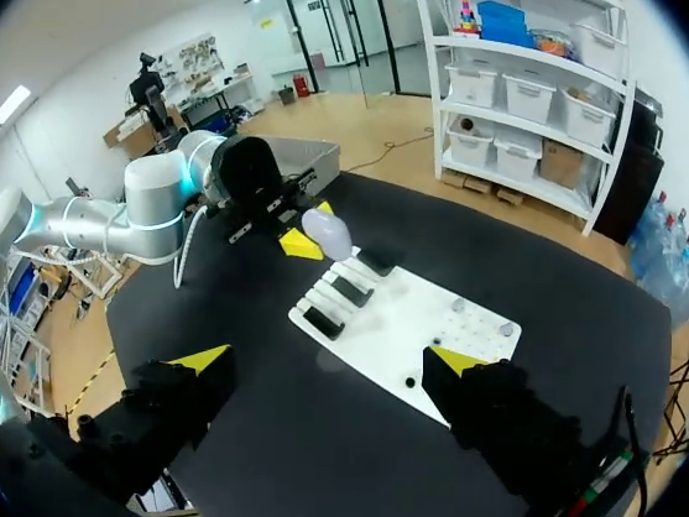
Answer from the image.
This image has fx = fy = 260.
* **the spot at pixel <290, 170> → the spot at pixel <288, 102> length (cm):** 396.8
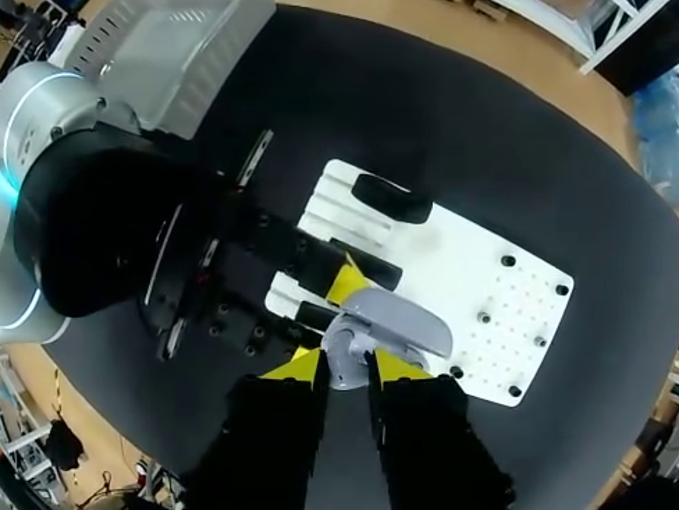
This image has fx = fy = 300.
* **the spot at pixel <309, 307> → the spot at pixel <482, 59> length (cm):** 134.7
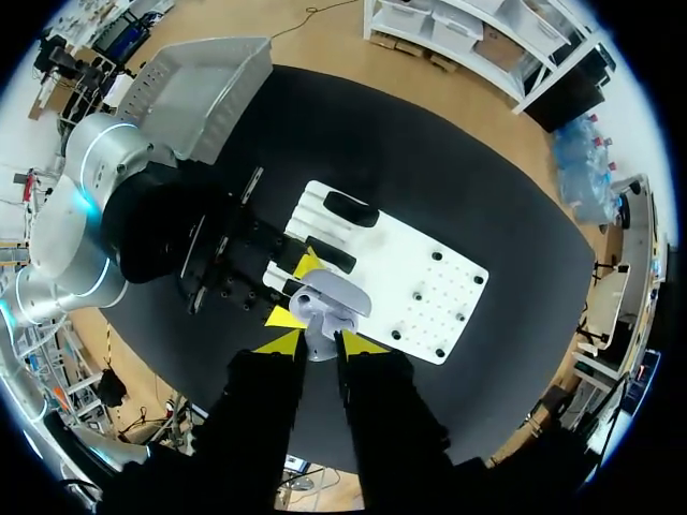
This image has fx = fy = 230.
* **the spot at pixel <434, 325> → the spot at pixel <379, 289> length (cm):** 9.9
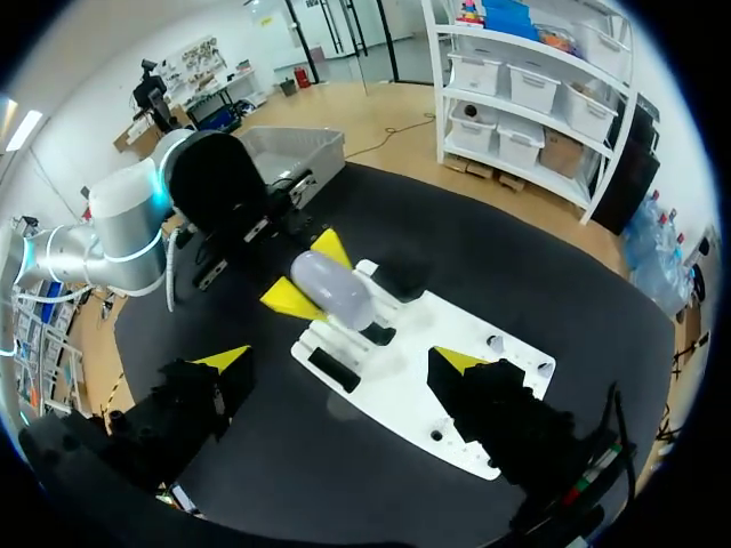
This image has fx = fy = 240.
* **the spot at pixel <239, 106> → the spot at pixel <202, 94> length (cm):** 69.7
